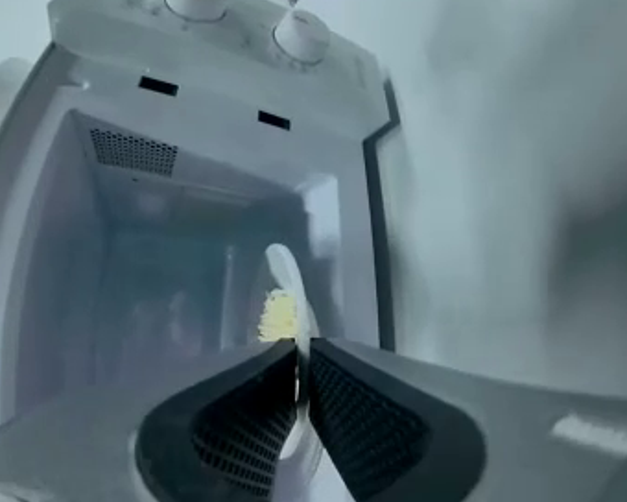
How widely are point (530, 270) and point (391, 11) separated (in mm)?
277

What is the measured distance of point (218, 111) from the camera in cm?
16.0

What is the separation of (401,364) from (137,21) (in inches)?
8.55

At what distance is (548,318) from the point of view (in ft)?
0.397

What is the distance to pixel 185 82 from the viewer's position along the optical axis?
14.5cm

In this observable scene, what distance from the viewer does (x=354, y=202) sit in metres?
0.210

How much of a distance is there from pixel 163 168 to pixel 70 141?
0.211ft

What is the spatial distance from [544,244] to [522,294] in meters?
0.029

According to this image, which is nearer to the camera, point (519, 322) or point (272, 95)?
point (519, 322)

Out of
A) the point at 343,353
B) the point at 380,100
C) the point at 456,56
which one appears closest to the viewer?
the point at 343,353

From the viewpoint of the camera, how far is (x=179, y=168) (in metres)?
0.179

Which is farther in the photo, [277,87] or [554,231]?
[277,87]

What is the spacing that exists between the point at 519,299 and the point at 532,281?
0.013 metres

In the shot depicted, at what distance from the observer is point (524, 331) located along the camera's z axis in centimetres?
13.2

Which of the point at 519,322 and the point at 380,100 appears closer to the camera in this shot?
the point at 519,322

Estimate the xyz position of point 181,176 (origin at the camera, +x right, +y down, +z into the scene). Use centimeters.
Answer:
(-9.8, -5.3, 18.8)

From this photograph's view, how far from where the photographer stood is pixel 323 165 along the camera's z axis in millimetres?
201

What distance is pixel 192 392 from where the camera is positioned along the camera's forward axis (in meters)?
0.071

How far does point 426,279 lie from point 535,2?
20.4 centimetres

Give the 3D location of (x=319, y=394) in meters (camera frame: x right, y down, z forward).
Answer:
(0.003, 0.057, 0.107)

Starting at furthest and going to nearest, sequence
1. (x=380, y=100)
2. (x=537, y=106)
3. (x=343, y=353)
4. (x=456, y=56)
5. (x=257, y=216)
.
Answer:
(x=257, y=216), (x=380, y=100), (x=456, y=56), (x=537, y=106), (x=343, y=353)

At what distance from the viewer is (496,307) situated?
147 millimetres

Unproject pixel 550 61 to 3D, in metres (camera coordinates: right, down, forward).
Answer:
(0.140, -0.103, 0.109)
